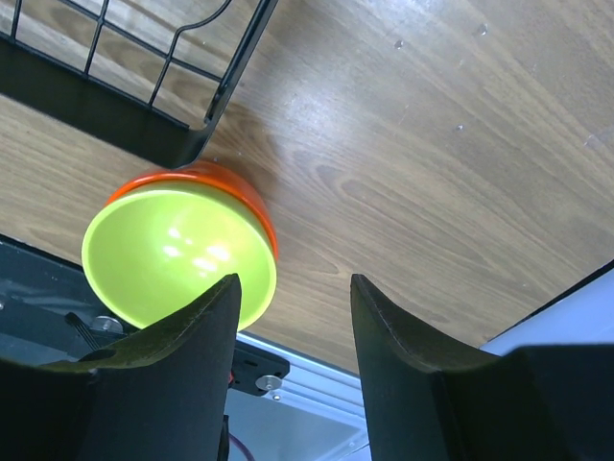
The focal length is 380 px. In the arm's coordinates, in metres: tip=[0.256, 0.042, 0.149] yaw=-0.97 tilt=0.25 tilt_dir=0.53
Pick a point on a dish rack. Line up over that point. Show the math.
Dish rack: at (39, 81)
Spot straight below the gripper: (296, 145)
Offset right in the image: about -0.124 m
Offset up in the image: about 0.057 m
Image right, in the arm's axes = (cos(yaw), sin(yaw)) = (cos(-0.97), sin(-0.97)) = (0.565, -0.825)
Image up, in the arm's axes = (-sin(yaw), cos(yaw)) = (0.825, 0.565)
Move = offset right * image right + offset up * image up = -0.124 * (0.565, -0.825) + 0.057 * (0.825, 0.565) = (-0.023, 0.135) m
Target = tip + move = (0.256, 0.042) + (-0.023, 0.135) = (0.233, 0.177) m
Distance to move = sqrt((-0.023)^2 + 0.135^2) = 0.137 m
Lined up before the move (within 0.02 m)? 0.137 >= 0.02, so no
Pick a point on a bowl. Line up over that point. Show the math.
Bowl: at (167, 239)
Spot straight below the gripper: (296, 145)
Offset right in the image: about -0.088 m
Offset up in the image: about -0.049 m
Image right, in the arm's axes = (cos(yaw), sin(yaw)) = (cos(-0.97), sin(-0.97)) = (0.565, -0.825)
Image up, in the arm's axes = (-sin(yaw), cos(yaw)) = (0.825, 0.565)
Move = offset right * image right + offset up * image up = -0.088 * (0.565, -0.825) + (-0.049) * (0.825, 0.565) = (-0.090, 0.045) m
Target = tip + move = (0.256, 0.042) + (-0.090, 0.045) = (0.166, 0.087) m
Distance to move = sqrt((-0.090)^2 + 0.045^2) = 0.101 m
Lined up before the move (within 0.02 m)? 0.101 >= 0.02, so no
